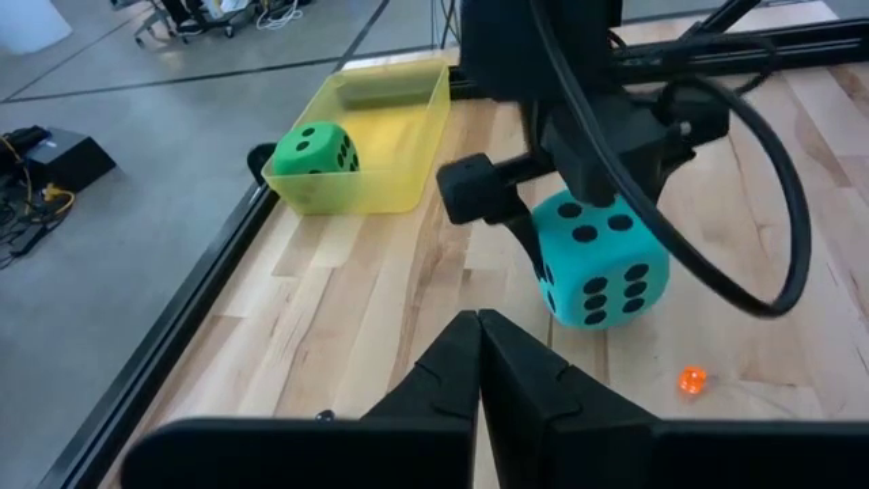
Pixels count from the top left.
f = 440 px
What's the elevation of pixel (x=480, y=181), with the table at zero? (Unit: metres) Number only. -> 0.156
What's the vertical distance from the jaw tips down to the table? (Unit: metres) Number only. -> 0.236
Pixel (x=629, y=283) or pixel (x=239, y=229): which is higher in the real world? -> pixel (x=629, y=283)
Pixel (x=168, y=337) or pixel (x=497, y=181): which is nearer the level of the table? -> pixel (x=168, y=337)
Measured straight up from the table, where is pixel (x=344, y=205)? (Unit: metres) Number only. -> 0.016
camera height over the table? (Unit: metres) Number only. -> 0.329
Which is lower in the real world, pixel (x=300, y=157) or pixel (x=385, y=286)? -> pixel (x=385, y=286)
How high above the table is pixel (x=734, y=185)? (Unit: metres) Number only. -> 0.000
